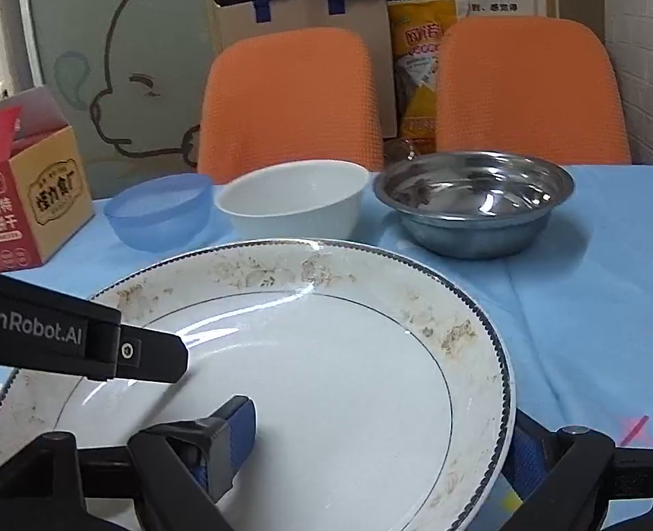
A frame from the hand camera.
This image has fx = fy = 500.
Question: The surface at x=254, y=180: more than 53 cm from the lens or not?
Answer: no

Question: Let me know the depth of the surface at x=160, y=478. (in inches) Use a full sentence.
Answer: The range from the camera to the surface at x=160, y=478 is 2.9 in.

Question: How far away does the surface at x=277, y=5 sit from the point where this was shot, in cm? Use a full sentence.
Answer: The surface at x=277, y=5 is at a depth of 108.5 cm.

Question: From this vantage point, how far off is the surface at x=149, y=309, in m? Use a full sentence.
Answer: The distance between the lens and the surface at x=149, y=309 is 0.196 m.

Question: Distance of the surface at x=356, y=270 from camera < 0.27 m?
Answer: yes

